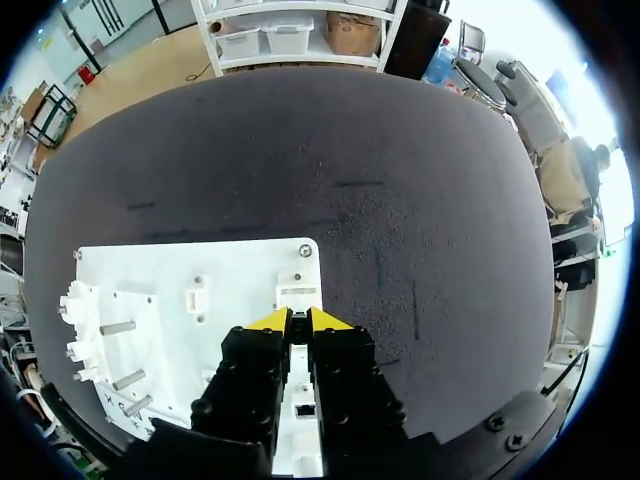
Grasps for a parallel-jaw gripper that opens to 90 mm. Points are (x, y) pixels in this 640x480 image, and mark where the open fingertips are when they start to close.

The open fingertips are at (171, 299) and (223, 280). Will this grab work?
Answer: Yes

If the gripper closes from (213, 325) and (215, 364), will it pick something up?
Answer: No

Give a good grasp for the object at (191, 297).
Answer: [[181, 299], [217, 301]]

